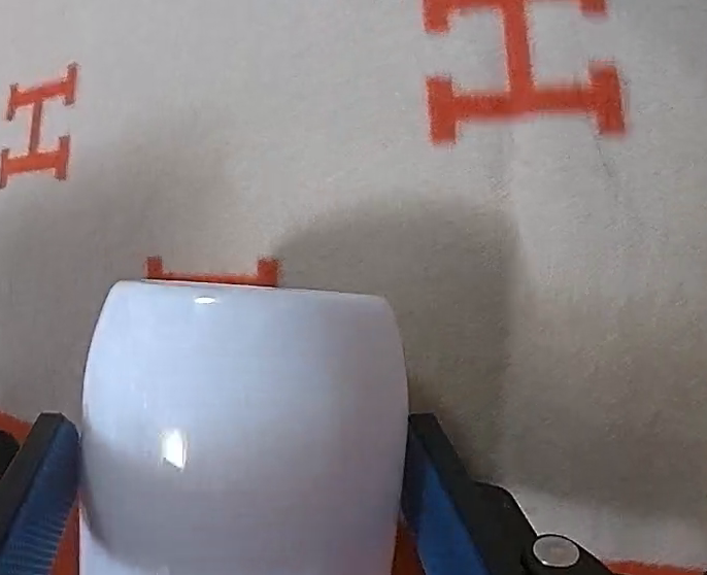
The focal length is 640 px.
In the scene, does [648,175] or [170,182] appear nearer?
[648,175]

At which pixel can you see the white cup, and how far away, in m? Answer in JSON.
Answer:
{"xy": [242, 527], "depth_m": 0.089}

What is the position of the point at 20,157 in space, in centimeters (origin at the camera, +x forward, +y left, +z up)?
(21.5, 12.6, 5.1)

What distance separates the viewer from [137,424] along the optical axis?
93 mm

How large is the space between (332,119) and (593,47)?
2.63 inches

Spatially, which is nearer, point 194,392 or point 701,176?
point 194,392

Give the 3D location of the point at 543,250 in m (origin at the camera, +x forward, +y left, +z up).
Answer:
(0.130, -0.041, 0.007)

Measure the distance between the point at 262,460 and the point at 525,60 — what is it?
103 millimetres

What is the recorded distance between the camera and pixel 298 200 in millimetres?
158

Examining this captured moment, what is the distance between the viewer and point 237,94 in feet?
0.56

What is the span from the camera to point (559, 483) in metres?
0.12

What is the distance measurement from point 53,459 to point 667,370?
0.12 m

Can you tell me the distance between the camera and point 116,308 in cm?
10.3

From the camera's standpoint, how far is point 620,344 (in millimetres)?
121

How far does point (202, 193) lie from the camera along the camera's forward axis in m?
0.17

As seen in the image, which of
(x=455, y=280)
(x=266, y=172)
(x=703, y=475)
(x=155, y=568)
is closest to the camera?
(x=155, y=568)

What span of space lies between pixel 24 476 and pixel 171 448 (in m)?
0.02

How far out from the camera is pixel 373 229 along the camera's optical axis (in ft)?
0.49
